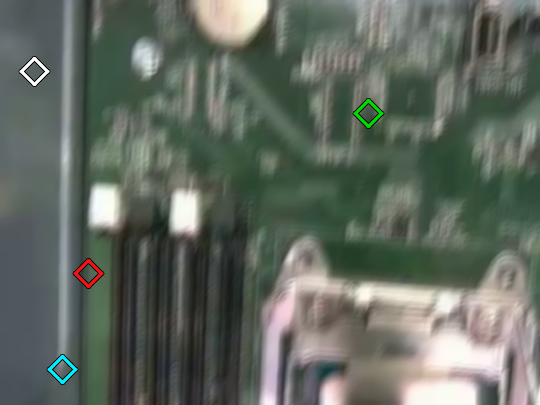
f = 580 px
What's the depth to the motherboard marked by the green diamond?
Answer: The motherboard marked by the green diamond has a depth from the camera of 158 millimetres.
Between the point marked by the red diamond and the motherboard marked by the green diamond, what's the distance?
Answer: The estimated distance from the motherboard marked by the green diamond to the point marked by the red diamond is 91 millimetres.
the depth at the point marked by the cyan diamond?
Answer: The point marked by the cyan diamond is at a depth of 168 millimetres.
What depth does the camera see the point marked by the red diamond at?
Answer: From the viewpoint of this photo, the point marked by the red diamond is 171 millimetres away.
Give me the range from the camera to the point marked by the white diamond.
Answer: The range from the camera to the point marked by the white diamond is 149 millimetres.
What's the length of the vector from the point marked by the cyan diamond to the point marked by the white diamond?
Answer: The direct distance between the point marked by the cyan diamond and the point marked by the white diamond works out to 81 millimetres.
